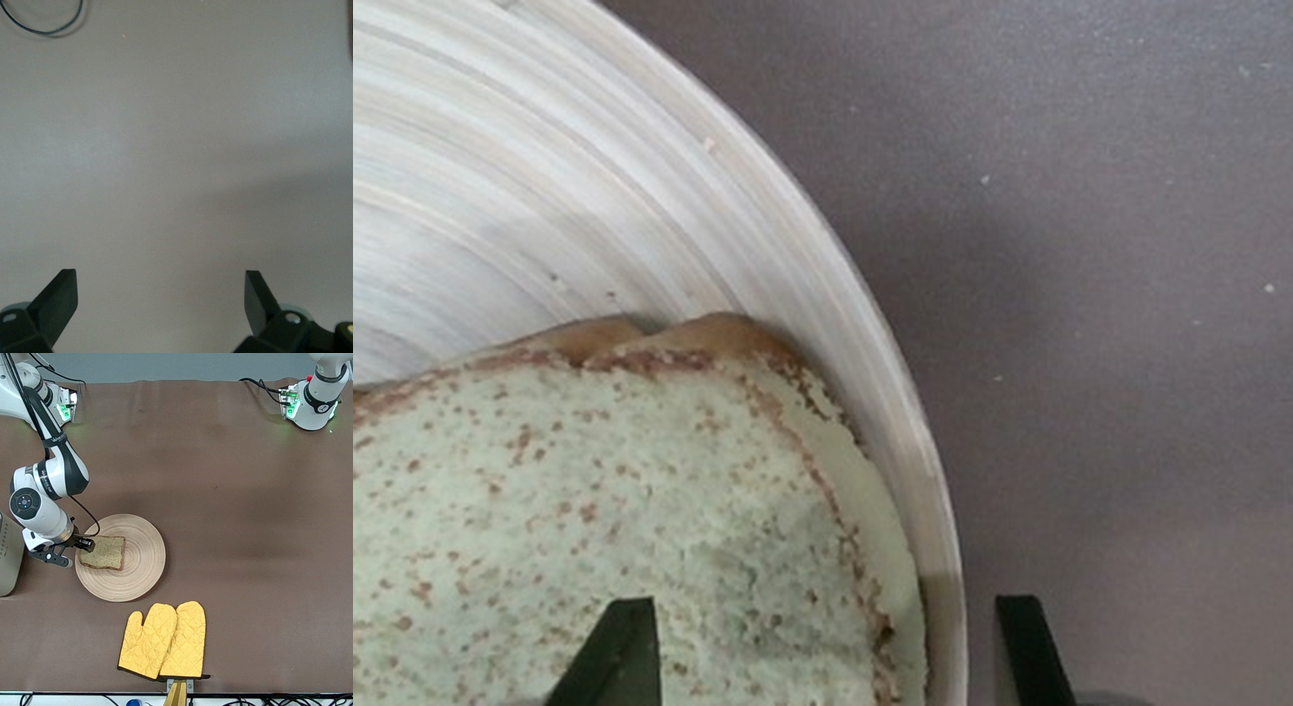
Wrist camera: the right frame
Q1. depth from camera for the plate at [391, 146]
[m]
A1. 0.189m.

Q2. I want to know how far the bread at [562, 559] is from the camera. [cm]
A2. 18.4cm.

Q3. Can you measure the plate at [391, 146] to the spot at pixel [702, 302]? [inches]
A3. 2.7in.

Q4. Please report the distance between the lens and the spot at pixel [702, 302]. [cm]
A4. 18.5cm.

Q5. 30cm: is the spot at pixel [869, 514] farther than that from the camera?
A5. Nope.

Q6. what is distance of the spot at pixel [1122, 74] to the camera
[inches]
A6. 7.5in.

